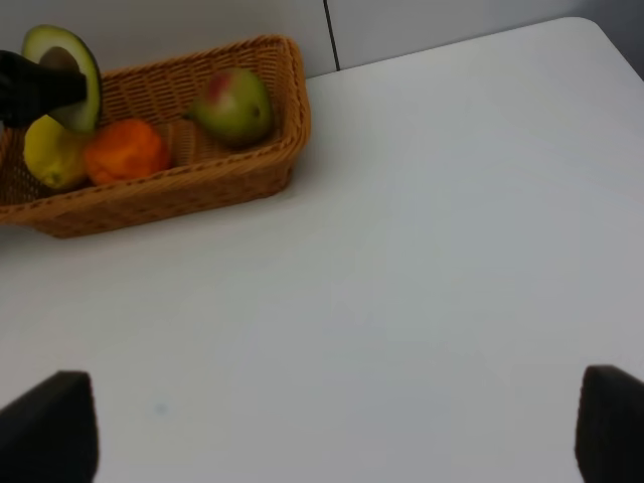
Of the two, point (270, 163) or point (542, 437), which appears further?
point (270, 163)

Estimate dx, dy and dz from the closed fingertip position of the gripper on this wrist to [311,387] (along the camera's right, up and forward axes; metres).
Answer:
(-0.011, -0.068, 0.300)

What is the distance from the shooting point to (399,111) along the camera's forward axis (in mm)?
597

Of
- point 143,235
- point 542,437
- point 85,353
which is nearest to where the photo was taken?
point 542,437

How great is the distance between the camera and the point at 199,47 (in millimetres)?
628

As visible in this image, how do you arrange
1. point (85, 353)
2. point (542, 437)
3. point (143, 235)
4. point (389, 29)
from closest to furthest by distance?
point (542, 437) → point (85, 353) → point (143, 235) → point (389, 29)

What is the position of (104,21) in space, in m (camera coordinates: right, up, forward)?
(-0.210, 0.217, 0.593)

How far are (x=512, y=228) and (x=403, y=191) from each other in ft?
0.33

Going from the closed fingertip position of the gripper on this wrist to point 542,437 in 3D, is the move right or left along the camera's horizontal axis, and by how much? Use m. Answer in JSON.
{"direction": "right", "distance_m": 0.129}

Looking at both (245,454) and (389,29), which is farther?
(389,29)

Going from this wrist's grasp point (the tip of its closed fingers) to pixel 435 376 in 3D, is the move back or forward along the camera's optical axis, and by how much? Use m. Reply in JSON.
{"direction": "forward", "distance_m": 0.286}

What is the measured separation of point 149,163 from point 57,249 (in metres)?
0.12

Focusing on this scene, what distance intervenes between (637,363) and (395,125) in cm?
30.4

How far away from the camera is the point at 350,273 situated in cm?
47.8

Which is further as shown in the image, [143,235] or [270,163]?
[143,235]

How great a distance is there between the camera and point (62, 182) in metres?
0.56

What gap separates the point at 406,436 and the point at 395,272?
0.13 m

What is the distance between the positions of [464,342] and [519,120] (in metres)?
0.24

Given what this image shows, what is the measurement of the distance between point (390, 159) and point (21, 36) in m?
0.38

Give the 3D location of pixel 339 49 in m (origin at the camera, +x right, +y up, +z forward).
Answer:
(0.020, 0.206, 0.638)

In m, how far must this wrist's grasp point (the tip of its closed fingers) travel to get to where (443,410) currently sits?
0.29

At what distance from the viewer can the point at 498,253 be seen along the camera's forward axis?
46.1cm

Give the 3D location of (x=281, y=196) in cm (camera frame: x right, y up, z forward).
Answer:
(-3.6, 4.5, 55.3)

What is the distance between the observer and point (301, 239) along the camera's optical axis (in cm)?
51.3

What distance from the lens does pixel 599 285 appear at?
426mm

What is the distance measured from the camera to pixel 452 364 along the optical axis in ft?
1.34

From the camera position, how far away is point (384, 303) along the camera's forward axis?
45.2 cm
